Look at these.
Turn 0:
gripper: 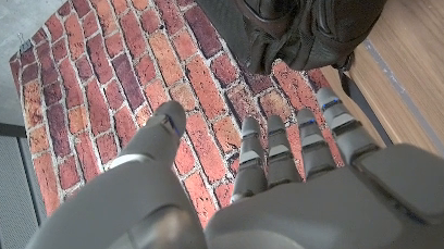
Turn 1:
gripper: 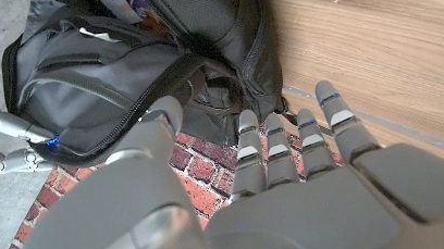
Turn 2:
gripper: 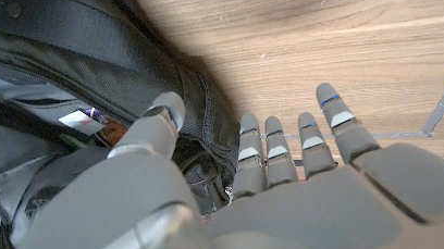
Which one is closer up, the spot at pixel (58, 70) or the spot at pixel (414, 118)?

The spot at pixel (58, 70)

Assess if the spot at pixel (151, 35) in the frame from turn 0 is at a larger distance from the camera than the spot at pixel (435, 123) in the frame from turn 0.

Yep

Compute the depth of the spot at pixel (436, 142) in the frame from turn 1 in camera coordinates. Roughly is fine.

36 cm

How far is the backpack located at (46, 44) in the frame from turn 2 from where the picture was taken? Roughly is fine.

23 cm

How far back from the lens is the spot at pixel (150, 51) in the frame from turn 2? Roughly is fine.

26 cm

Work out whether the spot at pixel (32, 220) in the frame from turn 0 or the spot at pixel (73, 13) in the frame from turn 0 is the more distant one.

The spot at pixel (32, 220) in the frame from turn 0

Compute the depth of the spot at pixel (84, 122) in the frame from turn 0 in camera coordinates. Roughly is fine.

81 cm

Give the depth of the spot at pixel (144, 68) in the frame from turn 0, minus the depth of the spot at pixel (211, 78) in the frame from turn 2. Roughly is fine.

39 cm

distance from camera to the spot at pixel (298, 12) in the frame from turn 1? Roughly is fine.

30 cm

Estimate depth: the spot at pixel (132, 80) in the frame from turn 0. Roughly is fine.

78 cm

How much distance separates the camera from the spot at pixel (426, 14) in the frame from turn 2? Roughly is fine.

22 cm

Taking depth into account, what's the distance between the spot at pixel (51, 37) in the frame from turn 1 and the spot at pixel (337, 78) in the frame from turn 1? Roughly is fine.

41 cm

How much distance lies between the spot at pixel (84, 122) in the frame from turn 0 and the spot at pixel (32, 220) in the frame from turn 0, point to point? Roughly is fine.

93 cm

